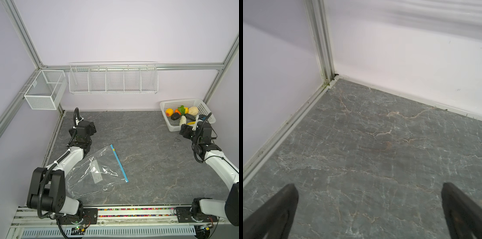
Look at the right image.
The aluminium corner post seen at (321, 37) lies to the gripper's left.
Measured along the approach axis, the fingertips are short of the aluminium corner post seen at (321, 37) by 0.406 metres.
Seen from the wrist camera, the aluminium corner post seen at (321, 37) sits off the gripper axis vertically, at 0.071 metres up.
